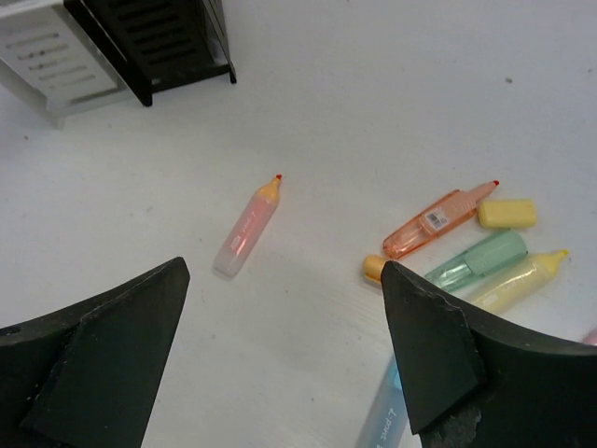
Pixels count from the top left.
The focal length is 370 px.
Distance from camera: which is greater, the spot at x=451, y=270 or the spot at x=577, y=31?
the spot at x=577, y=31
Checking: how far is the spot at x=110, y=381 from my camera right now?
9.2 centimeters
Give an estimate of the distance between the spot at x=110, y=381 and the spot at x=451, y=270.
25.9 centimeters
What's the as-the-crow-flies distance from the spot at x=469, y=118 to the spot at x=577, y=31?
15.0 centimeters
